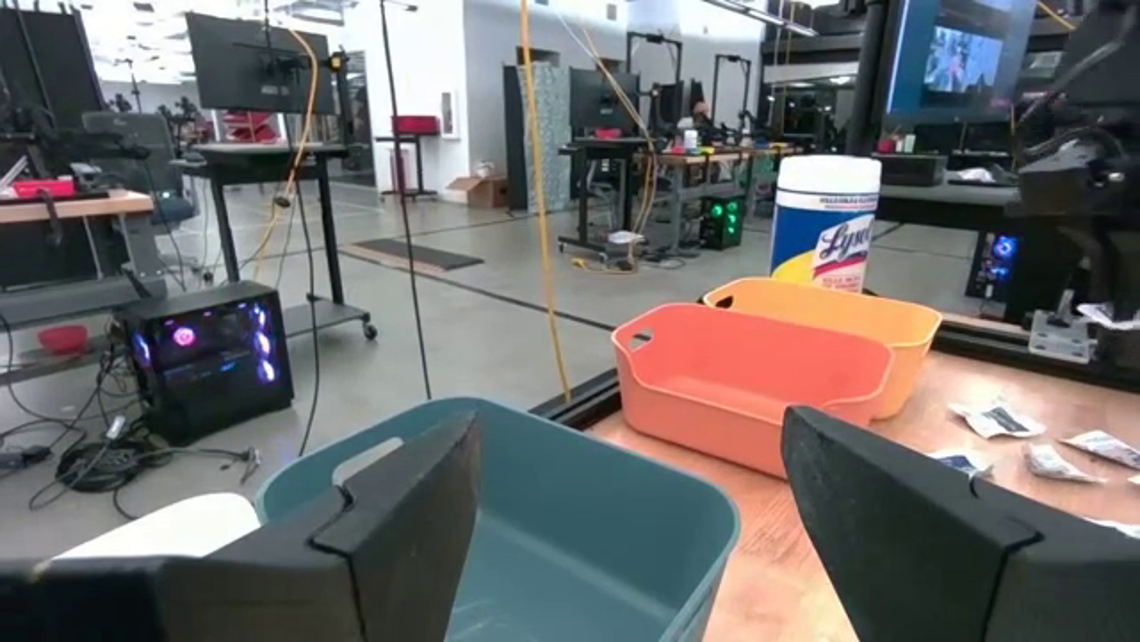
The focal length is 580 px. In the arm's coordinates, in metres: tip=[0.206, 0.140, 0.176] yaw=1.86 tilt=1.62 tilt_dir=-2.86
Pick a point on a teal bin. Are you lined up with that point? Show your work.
Teal bin: at (588, 534)
Where the gripper would land if it went straight down: below the picture
Offset right in the picture ≈ 0.000 m
Offset up in the picture ≈ 0.177 m
Picture right, in the arm's axes = (cos(yaw), sin(yaw)) = (cos(1.86), sin(1.86)) = (-0.285, 0.958)
Picture up, in the arm's axes = (-sin(yaw), cos(yaw)) = (-0.958, -0.285)
Move = offset right × picture right + offset up × picture up = 0.000 × (-0.285, 0.958) + 0.177 × (-0.958, -0.285) = (-0.170, -0.050) m
Goal = tip + move = (0.206, 0.140) + (-0.170, -0.050) = (0.036, 0.090) m
Length of the move = √((-0.170)² + (-0.050)²) = 0.177 m
Lined up (within 0.02 m)? 0.177 ≥ 0.02, so no
